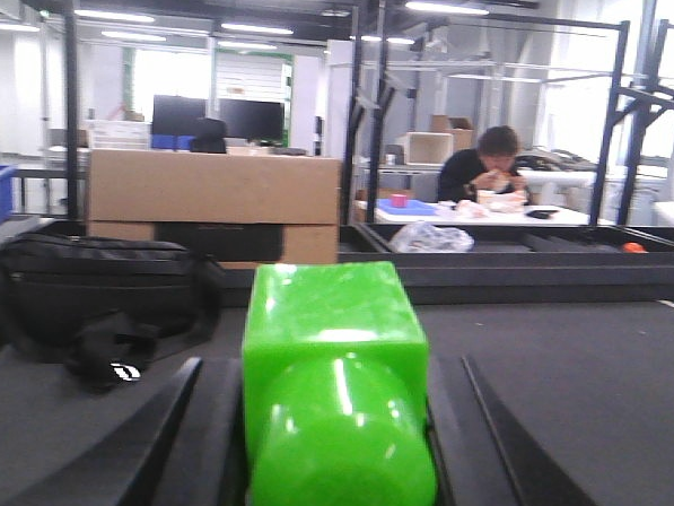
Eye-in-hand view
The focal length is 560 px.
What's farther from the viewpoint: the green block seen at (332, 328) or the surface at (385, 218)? The surface at (385, 218)
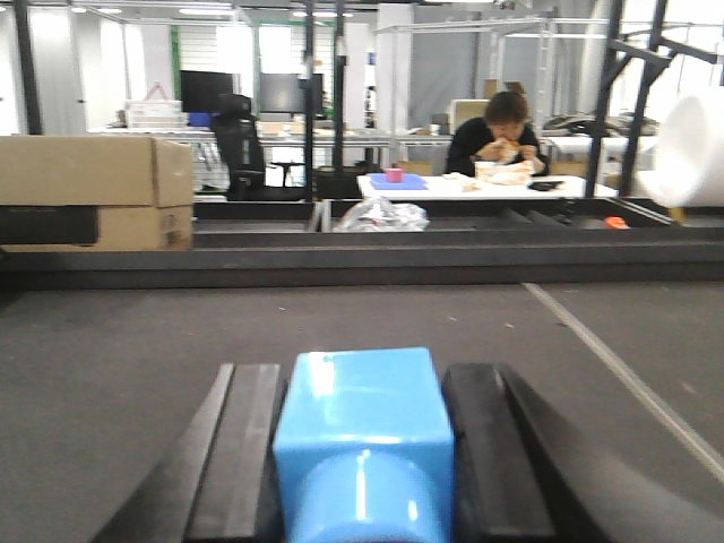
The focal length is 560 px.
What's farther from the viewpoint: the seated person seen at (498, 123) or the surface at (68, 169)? The seated person seen at (498, 123)
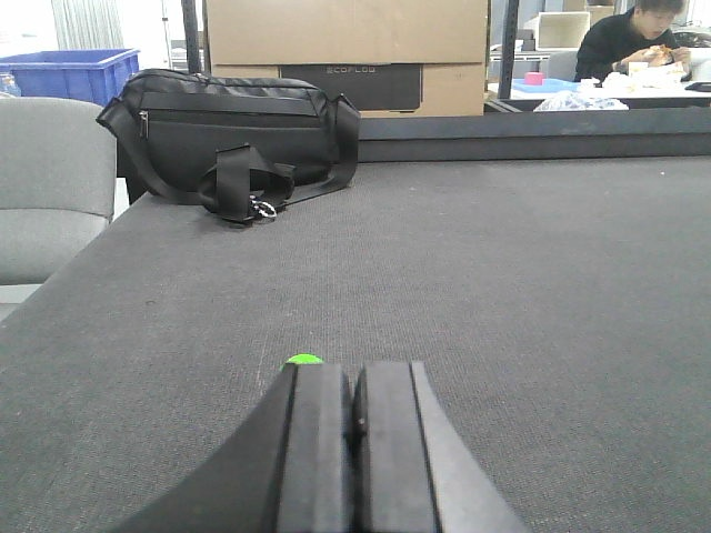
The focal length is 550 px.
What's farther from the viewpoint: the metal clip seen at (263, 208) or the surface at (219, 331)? The metal clip seen at (263, 208)
